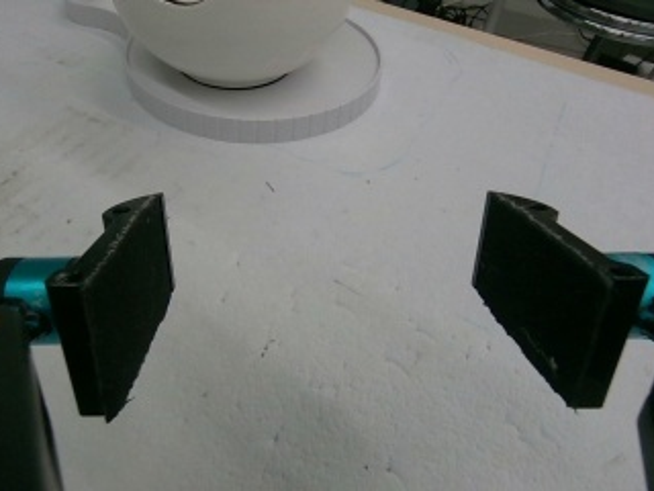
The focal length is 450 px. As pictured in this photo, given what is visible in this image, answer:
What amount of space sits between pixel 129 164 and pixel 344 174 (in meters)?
0.112

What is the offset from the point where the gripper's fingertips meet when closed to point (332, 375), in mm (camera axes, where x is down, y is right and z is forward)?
(41, 3, 49)

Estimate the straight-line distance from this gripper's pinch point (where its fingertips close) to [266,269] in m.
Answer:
0.081

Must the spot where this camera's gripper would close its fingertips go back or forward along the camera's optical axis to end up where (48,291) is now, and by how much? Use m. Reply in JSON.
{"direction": "back", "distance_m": 0.044}

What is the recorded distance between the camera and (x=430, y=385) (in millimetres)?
165

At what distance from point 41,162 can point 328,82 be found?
0.549 feet

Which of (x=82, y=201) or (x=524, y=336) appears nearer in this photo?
(x=524, y=336)

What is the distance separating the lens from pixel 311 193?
22.4 cm

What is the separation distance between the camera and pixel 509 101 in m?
0.304

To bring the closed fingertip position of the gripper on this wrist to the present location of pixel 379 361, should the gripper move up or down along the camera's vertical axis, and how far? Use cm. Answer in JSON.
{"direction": "down", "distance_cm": 3.7}

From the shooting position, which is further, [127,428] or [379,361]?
[379,361]

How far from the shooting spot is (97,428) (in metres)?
0.139

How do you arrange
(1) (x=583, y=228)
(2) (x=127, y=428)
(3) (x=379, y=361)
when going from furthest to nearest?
(1) (x=583, y=228) → (3) (x=379, y=361) → (2) (x=127, y=428)

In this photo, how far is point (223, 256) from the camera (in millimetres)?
191

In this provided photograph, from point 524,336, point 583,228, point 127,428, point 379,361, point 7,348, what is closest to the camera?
point 7,348

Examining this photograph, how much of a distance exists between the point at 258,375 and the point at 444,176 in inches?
5.82

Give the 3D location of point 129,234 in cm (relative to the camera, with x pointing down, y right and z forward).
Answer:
(-0.2, -4.0, 8.7)

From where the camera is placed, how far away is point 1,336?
0.201 feet

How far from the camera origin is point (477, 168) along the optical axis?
253 mm

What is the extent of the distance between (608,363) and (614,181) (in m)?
0.216

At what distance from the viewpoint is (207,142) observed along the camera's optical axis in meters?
0.242

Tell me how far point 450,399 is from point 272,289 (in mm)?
79

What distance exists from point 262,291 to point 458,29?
1.077ft

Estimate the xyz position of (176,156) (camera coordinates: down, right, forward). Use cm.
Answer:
(-4.7, -8.0, 23.1)

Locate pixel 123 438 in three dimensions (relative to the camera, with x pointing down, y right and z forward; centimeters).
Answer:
(6.3, -6.6, 13.8)

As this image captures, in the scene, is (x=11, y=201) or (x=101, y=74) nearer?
(x=11, y=201)

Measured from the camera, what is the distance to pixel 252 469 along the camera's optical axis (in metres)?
0.138
